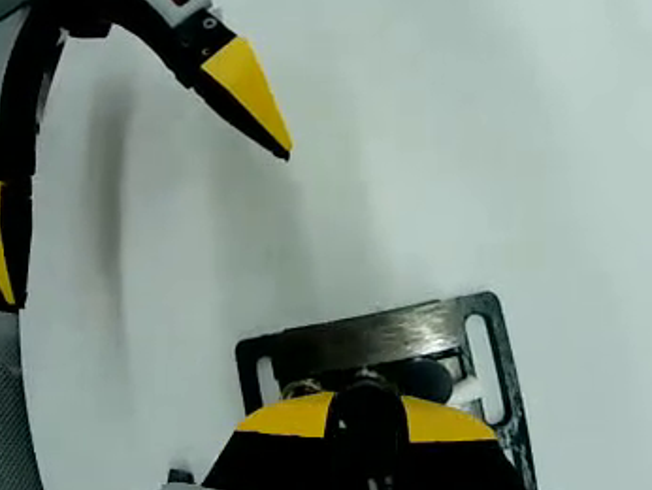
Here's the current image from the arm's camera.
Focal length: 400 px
**Question:** Quick one: the vise at x=456, y=338 nearer the lens than point x=466, y=0? Answer in JSON.
**Answer:** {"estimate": true}

**Question:** distance from camera to point x=144, y=355 in mm? A rough figure will do. Answer in JSON.
**Answer:** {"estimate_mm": 215}

**Question:** Give me the range from the camera to point x=389, y=213. Measure in mm. A rough figure will do. Answer in JSON.
**Answer:** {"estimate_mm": 217}

**Question:** I want to know how far point x=298, y=166 is from the camera. Measure in mm. A rough figure will do. Answer in JSON.
**Answer:** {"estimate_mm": 232}

**Question:** camera to point x=432, y=110 distance pls
Measure in mm. A rough figure will do. Answer in JSON.
**Answer:** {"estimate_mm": 231}

**Question:** What is the distance between the camera and point x=323, y=210 in mm? A rough figure will do. Answer in JSON.
**Answer:** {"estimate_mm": 223}

**Question:** Does point x=611, y=195 lie beyond 89 mm of the camera? Answer in JSON.
**Answer:** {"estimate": true}

